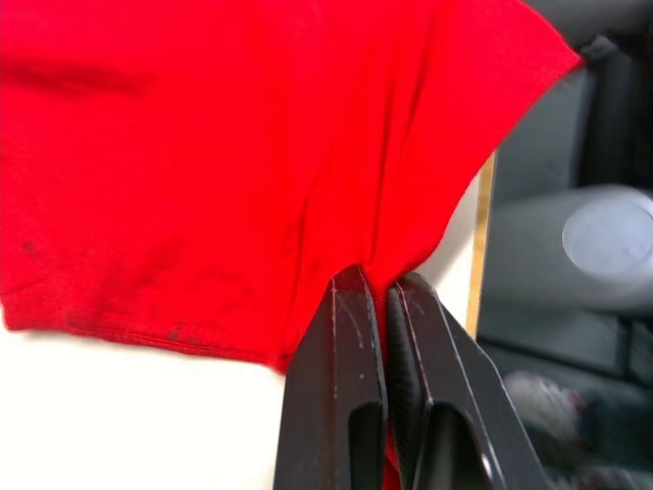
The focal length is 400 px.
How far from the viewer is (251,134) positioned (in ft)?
0.403

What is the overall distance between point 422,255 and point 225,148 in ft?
0.237

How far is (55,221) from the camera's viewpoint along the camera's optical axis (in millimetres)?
119

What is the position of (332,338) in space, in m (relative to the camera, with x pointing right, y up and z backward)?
(0.001, -0.016, -0.067)

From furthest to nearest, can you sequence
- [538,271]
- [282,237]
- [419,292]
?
[538,271]
[282,237]
[419,292]

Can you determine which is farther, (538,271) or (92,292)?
(538,271)

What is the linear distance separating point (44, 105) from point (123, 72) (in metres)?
0.028

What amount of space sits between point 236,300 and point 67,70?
91mm

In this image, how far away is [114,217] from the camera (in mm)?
119

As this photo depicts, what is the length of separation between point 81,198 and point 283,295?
0.226 ft

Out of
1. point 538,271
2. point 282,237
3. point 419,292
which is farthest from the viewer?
point 538,271

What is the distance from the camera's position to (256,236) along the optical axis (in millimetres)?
117

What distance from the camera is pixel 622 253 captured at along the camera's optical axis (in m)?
0.302

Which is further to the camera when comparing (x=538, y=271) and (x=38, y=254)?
(x=538, y=271)

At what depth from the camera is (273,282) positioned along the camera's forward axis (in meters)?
0.114

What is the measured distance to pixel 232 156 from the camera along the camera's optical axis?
0.122 metres

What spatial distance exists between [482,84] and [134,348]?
122 millimetres

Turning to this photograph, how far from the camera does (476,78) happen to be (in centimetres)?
9.0

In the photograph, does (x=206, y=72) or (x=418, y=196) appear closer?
(x=418, y=196)

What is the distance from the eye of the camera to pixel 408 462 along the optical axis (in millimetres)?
64

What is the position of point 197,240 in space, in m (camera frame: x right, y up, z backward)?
(-0.038, 0.001, -0.117)

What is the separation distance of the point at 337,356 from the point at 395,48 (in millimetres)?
81

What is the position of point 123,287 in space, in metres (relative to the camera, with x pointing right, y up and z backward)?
(-0.059, -0.013, -0.116)
